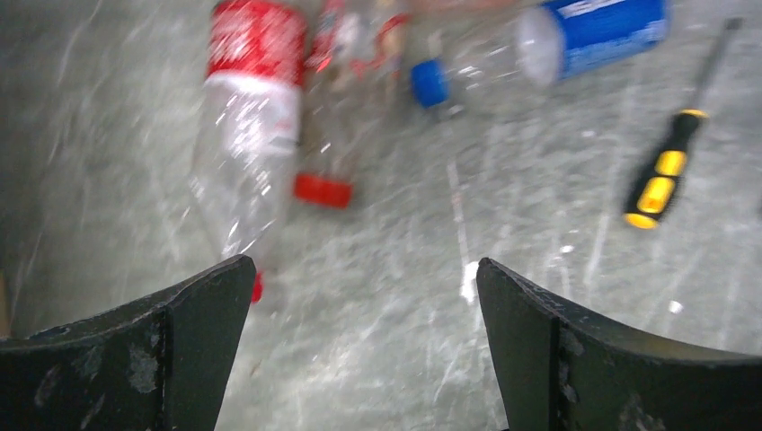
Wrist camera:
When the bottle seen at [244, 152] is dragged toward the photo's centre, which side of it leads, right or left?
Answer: right
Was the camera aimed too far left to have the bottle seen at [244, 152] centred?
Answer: no
